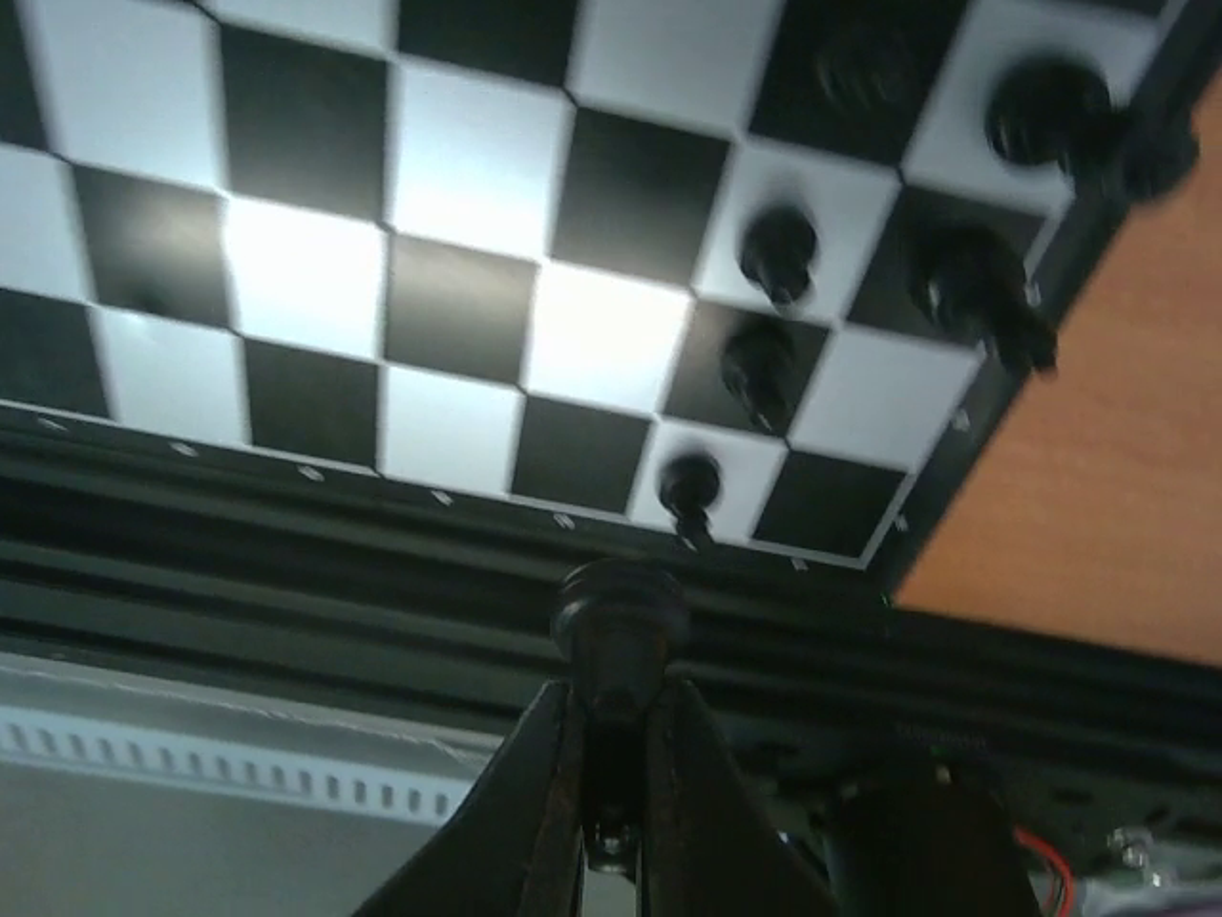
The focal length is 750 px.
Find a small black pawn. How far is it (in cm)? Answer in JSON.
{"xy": [690, 488], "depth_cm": 17.7}
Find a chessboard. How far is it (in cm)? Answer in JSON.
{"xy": [392, 253], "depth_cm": 15.3}
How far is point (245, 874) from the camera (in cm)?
34.4
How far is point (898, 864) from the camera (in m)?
0.23
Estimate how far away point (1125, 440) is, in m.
0.19
